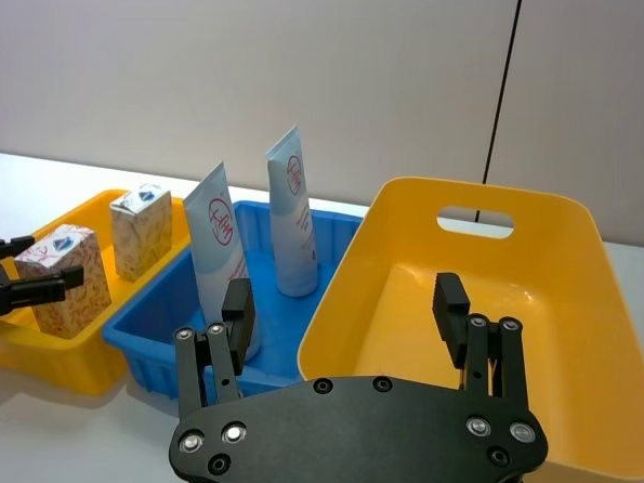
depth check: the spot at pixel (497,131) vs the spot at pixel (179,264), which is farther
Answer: the spot at pixel (497,131)
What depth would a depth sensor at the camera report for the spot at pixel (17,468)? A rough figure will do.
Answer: 31 cm
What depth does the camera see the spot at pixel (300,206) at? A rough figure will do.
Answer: 41 cm
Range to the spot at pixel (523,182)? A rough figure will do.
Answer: 52 cm
